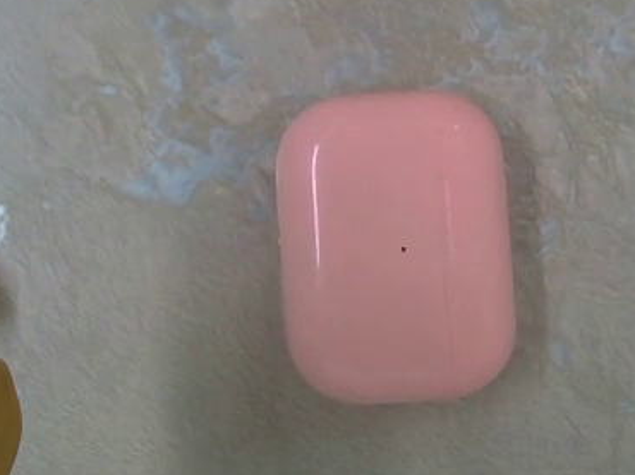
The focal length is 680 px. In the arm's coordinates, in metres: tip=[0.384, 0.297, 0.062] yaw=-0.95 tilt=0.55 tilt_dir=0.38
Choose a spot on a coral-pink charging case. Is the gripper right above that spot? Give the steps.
Coral-pink charging case: at (393, 230)
Going straight down, the gripper lands at: (324, 342)
Offset right in the picture: about 0.013 m
Offset up in the picture: about 0.020 m
Picture right, in the arm's axes = (cos(yaw), sin(yaw)) = (cos(-0.95), sin(-0.95)) = (0.582, -0.813)
Picture up, in the arm's axes = (-sin(yaw), cos(yaw)) = (0.813, 0.582)
Move = offset right * picture right + offset up * picture up = 0.013 * (0.582, -0.813) + 0.020 * (0.813, 0.582) = (0.024, 0.001) m
Goal = tip + move = (0.384, 0.297) + (0.024, 0.001) = (0.408, 0.298) m
Distance to move = sqrt(0.024^2 + 0.001^2) = 0.024 m
Lined up (within 0.02 m)? 0.024 >= 0.02, so no
